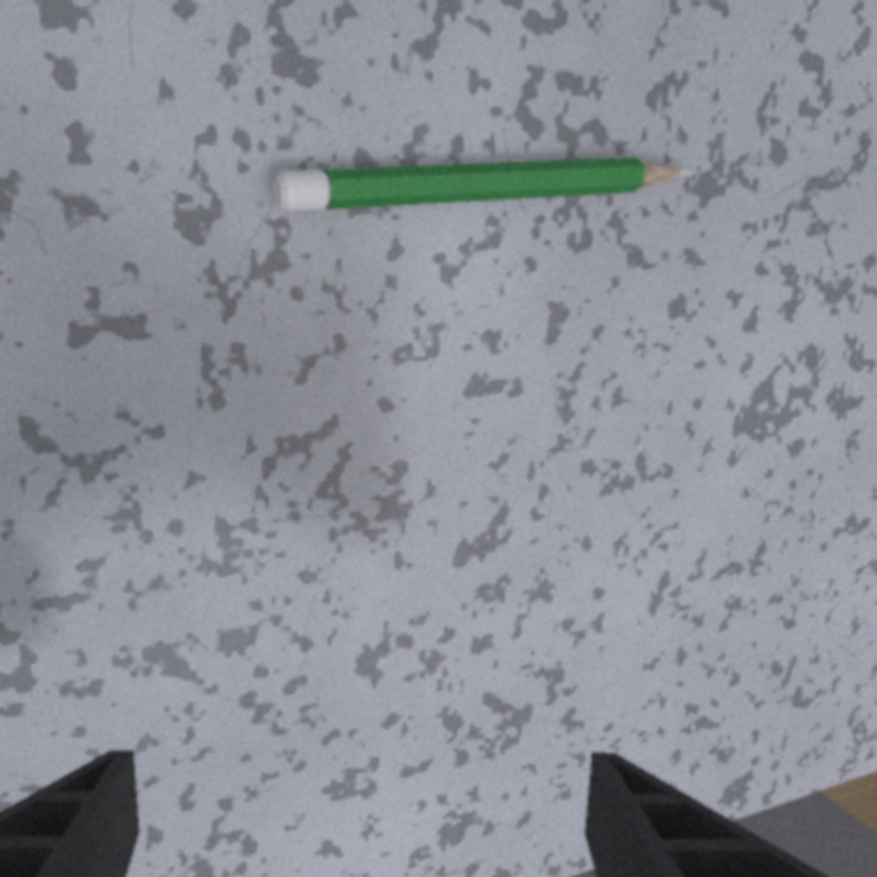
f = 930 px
Need the left-right offset of the pencil near (463, 183) wrt the fingertips. Use centimetres. A rough figure will do. Answer: right: 2cm
The pencil near (463, 183): how far above or below the gripper axis, as the wrist camera sees it? Use centimetres. A rough figure will do. Answer: up: 10cm
What is the depth gap between the gripper fingertips and the pencil near (463, 183), along the approach direction only? Use centimetres. A rough figure will do. Answer: ~6cm
what's the side-to-side gap from the fingers to pixel (584, 719)
Use centimetres. A rough figure will do. Answer: right: 6cm
